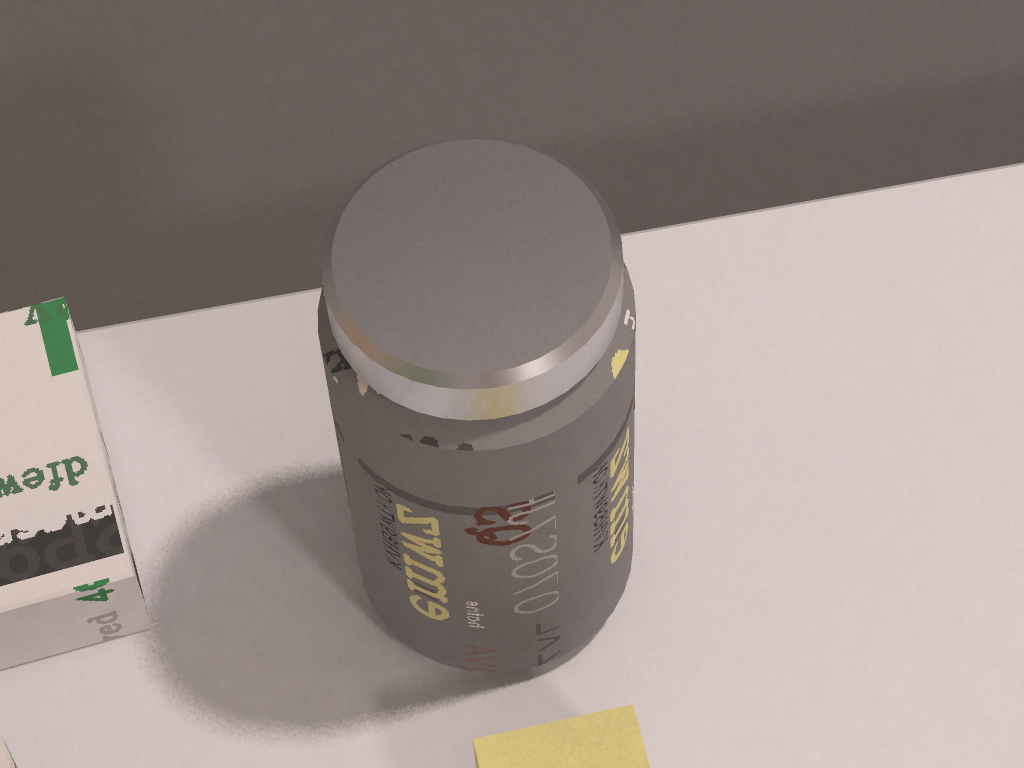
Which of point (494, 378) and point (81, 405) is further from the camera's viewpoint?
point (81, 405)

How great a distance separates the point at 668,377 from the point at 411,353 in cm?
14.9

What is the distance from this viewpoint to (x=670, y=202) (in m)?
0.825

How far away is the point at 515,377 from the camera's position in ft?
1.599

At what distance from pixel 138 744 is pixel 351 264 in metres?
0.141

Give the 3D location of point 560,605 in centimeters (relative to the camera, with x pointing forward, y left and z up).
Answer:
(56.5, -1.0, -4.6)

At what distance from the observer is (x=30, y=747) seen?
0.586 metres

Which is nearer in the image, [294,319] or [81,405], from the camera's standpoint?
[81,405]

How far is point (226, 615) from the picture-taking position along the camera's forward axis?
60.1 cm

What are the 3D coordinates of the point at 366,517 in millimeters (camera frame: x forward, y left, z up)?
(550, 29, -27)

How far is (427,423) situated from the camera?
501mm

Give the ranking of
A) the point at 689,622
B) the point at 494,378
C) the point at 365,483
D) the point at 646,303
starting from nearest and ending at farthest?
the point at 494,378 → the point at 365,483 → the point at 689,622 → the point at 646,303

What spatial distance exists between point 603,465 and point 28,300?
320 millimetres

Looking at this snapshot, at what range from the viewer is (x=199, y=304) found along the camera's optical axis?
2.701 ft

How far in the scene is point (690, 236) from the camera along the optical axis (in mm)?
648

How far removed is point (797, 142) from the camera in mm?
811

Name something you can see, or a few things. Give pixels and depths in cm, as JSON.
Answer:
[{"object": "jar", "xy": [483, 399], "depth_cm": 49.1}]

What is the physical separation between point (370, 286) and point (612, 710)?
10.9cm
